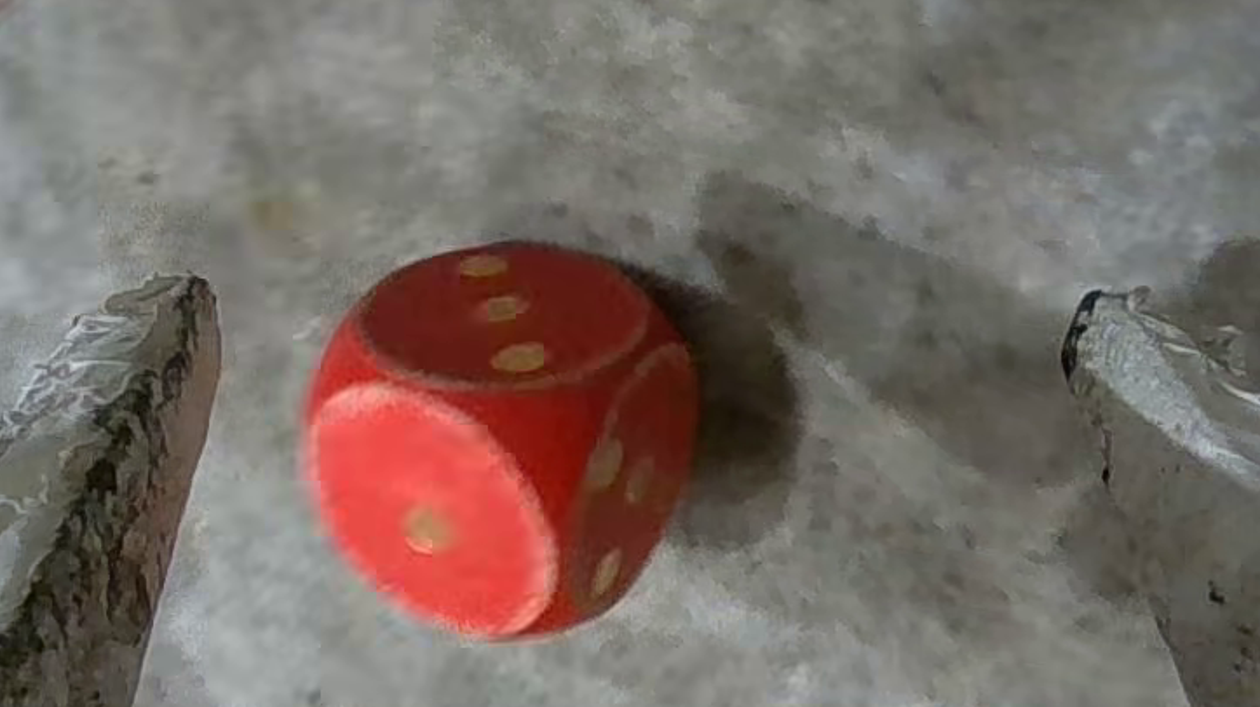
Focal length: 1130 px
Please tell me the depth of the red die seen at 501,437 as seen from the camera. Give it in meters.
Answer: 0.158 meters or so.
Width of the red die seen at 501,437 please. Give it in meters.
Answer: About 0.063 meters.
